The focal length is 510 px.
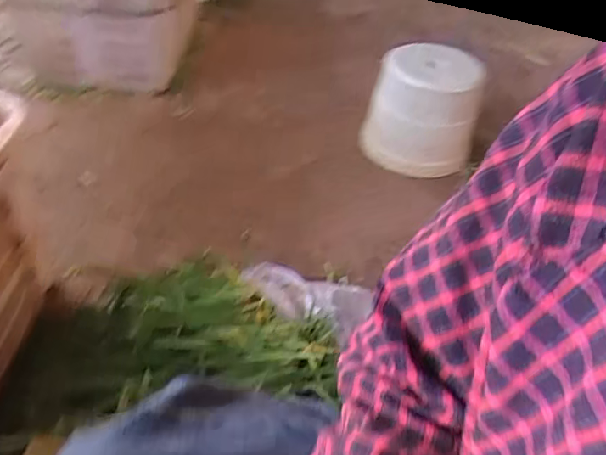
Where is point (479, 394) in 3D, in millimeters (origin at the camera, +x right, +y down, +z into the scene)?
(91, 85, 259)

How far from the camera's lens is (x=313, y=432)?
383 millimetres

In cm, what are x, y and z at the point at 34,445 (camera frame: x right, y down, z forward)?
(-29.9, 24.2, 56.1)

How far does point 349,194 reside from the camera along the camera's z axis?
111.4cm

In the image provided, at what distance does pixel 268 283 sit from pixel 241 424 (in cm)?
51.0

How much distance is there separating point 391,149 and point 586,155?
0.947 meters

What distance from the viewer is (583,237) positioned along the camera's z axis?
0.203 meters

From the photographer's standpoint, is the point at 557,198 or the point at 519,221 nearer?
the point at 557,198

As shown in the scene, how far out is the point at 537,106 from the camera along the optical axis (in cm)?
25.9

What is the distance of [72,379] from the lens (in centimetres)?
69.1

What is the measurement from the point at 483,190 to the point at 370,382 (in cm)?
14.7

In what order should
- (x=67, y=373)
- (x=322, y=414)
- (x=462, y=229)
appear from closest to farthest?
(x=462, y=229) < (x=322, y=414) < (x=67, y=373)

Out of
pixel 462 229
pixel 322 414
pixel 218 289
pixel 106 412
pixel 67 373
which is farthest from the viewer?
pixel 218 289

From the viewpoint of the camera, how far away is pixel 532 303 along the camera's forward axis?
0.216 metres

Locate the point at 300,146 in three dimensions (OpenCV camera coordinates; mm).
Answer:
(-5, -192, 1196)

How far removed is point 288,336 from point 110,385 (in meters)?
0.270

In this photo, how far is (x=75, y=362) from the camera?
27.96 inches

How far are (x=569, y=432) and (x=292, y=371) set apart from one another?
58.0cm

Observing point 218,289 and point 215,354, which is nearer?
point 215,354

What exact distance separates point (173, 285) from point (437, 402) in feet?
1.982

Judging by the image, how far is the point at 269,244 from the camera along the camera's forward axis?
1044mm

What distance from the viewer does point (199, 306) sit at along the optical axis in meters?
0.824
